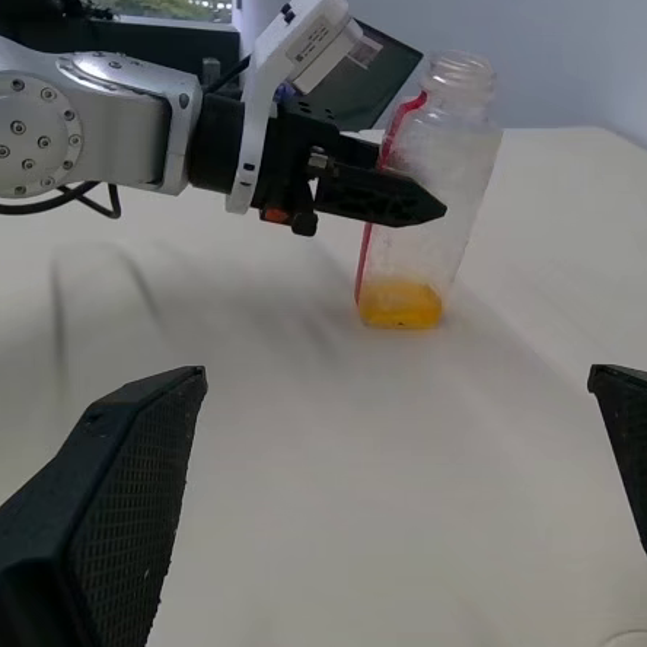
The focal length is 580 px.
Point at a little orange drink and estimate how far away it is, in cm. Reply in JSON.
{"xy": [400, 305], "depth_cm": 36.9}
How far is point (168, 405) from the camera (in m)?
0.086
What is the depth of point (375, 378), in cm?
32.8
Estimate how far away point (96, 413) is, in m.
0.076
